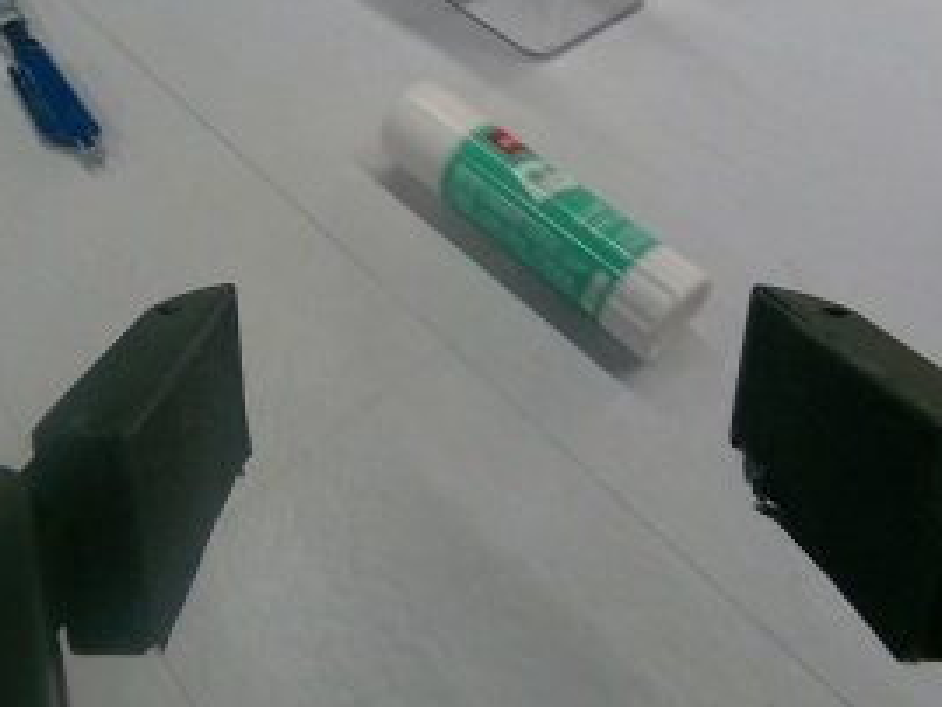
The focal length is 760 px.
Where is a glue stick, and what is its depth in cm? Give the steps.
Location: (600, 260)
Edges: (511, 251), (568, 176)
Span in the image = √((568 − 511)² + (251 − 176)²) = 94 px
Actual span ≈ 2.4 cm
Distance = focal length × actual span ÷ span in the image = 760 × 2.4 ÷ 94 = 19.4 cm
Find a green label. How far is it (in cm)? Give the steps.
Location: (523, 201)
Edges: (515, 252), (569, 179)
Span in the image = √((569 − 515)² + (252 − 179)²) = 91 px
Actual span ≈ 2.3 cm
Distance = focal length × actual span ÷ span in the image = 760 × 2.3 ÷ 91 = 19.2 cm
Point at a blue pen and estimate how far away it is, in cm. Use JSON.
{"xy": [64, 124], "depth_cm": 23.1}
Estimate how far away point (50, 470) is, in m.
0.066
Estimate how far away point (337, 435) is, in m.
0.179
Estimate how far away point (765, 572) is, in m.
0.161
